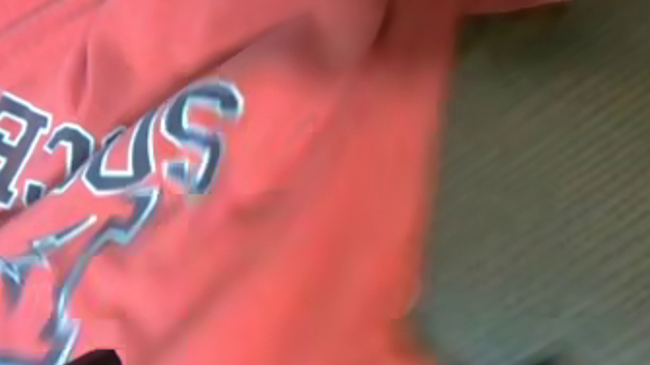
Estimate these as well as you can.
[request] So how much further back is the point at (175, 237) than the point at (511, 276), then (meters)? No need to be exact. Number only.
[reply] 0.04
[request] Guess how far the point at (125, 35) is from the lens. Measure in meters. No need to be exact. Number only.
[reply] 0.30
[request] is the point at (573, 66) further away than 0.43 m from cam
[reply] No.
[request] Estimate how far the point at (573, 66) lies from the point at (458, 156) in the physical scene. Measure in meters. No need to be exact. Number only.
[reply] 0.06
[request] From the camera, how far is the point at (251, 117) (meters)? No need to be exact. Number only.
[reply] 0.27
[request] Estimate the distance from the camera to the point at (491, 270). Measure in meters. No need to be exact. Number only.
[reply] 0.25
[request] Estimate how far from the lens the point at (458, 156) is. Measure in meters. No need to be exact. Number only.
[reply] 0.25
